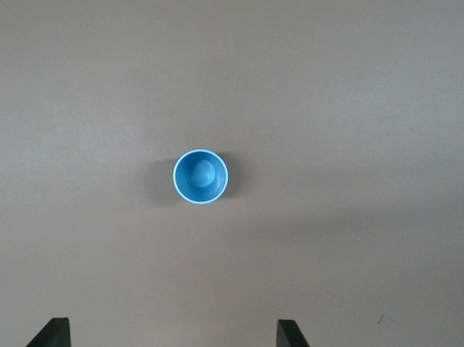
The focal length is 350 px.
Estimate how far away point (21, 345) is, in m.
0.646
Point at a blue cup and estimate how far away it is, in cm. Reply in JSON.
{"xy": [202, 173], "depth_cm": 58.7}
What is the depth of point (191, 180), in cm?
58.9
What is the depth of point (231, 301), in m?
0.630
